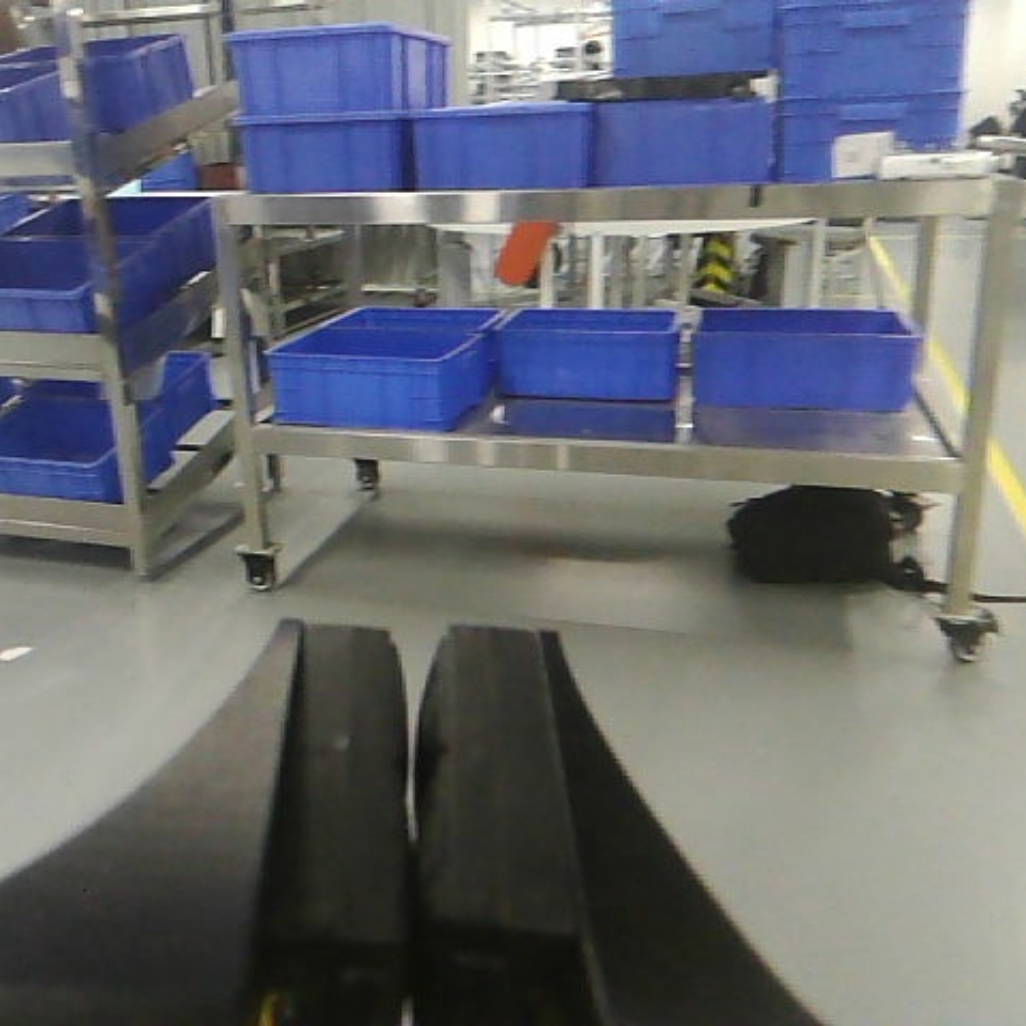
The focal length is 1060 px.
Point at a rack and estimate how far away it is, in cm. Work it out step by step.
Location: (851, 449)
Opposite edges: (237, 447), (993, 405)
Size in the image = √((993 − 237)² + (447 − 405)²) = 757 px
Physical size ≈ 137.9 cm
Distance = focal length × physical size / size in the image = 1060 × 137.9 / 757 = 193.1 cm
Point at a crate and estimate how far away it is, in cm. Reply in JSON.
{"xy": [757, 358], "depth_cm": 219.6}
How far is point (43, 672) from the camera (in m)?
1.983
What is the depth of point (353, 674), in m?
0.102
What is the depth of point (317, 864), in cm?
7.7
